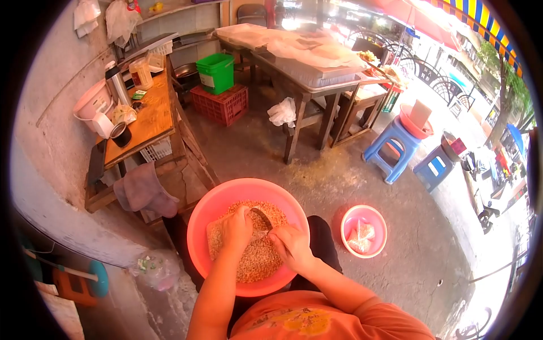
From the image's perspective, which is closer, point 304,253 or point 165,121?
point 304,253

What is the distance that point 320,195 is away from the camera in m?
1.056

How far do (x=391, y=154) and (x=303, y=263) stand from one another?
1480 mm

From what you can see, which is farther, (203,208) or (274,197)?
(274,197)

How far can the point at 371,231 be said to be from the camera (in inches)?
33.64

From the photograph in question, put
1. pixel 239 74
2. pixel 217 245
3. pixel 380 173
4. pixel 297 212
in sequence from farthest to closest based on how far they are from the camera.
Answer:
pixel 239 74, pixel 380 173, pixel 297 212, pixel 217 245

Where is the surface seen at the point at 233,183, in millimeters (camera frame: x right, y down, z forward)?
(-124, 38, 500)

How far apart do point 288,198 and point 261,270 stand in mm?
224

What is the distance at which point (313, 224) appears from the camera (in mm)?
551

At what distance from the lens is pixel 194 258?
368 mm

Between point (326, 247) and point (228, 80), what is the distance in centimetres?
124.6

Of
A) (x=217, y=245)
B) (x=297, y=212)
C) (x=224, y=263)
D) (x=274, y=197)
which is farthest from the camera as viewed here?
(x=274, y=197)

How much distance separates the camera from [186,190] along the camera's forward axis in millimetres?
984

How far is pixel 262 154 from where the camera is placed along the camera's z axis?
1.192 meters

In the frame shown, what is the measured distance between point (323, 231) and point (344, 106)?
2.916ft

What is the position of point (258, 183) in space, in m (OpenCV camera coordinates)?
(-0.051, 0.038, 0.516)

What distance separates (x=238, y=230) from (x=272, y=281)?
173 millimetres

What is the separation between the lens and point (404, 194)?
3.605ft

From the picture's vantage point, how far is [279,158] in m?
1.189

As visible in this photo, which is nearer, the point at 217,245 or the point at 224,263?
the point at 224,263

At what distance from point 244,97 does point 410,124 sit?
48.88 inches

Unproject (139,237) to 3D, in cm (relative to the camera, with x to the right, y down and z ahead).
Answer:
(-61.2, 29.9, 55.8)

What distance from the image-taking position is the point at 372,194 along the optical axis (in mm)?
1079
